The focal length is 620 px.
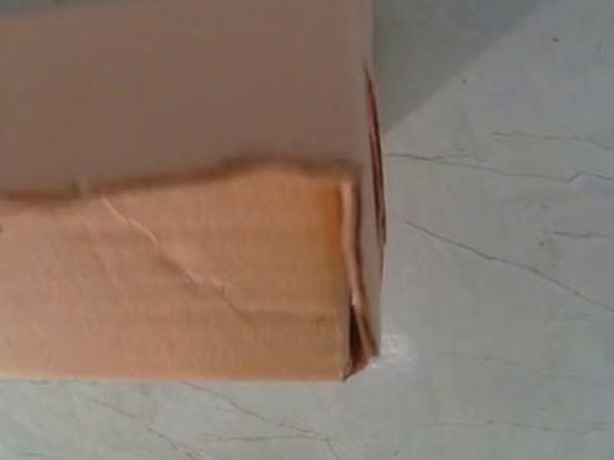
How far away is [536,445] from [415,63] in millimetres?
127

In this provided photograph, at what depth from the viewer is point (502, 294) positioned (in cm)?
18.6

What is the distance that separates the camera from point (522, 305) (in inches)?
7.33

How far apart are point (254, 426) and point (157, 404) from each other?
0.035m

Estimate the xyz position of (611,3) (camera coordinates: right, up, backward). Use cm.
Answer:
(7.3, 5.4, -16.0)

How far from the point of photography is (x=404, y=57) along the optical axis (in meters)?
0.167

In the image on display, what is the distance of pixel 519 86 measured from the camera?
0.549 feet

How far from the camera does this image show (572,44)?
0.163 metres

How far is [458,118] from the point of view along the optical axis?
0.560 feet

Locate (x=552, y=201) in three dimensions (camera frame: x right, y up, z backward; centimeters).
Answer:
(6.7, 0.7, -17.6)

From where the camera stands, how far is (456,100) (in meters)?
0.169

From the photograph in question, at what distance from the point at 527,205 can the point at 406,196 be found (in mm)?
33

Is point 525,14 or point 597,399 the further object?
point 597,399

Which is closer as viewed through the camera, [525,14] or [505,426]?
[525,14]

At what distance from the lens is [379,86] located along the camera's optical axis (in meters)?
0.170

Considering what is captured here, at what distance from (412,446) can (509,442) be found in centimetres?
3.1

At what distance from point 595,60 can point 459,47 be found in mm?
33

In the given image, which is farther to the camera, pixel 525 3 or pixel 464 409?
pixel 464 409

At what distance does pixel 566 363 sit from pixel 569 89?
0.081 m

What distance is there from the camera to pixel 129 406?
0.687 ft

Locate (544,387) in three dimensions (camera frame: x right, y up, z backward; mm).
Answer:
(73, -49, -194)
